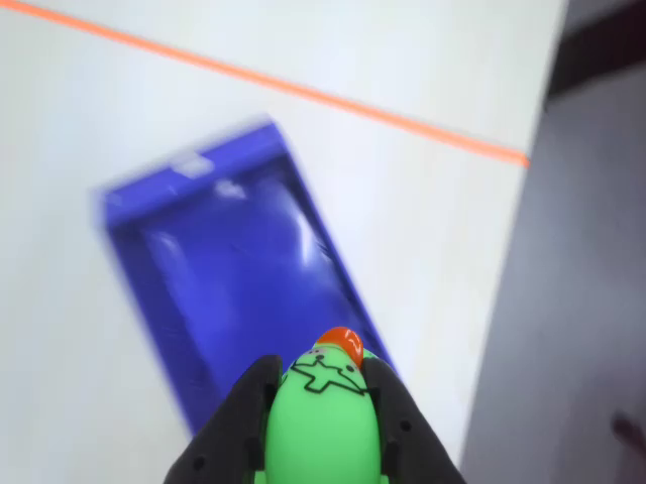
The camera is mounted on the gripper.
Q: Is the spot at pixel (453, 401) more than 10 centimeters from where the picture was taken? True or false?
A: True.
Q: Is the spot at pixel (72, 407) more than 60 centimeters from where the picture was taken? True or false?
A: False.
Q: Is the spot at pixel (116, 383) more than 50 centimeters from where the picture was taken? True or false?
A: False.
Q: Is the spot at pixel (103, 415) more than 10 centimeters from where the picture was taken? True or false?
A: True.
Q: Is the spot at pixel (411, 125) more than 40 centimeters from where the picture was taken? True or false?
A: False.
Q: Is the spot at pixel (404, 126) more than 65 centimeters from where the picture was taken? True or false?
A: False.
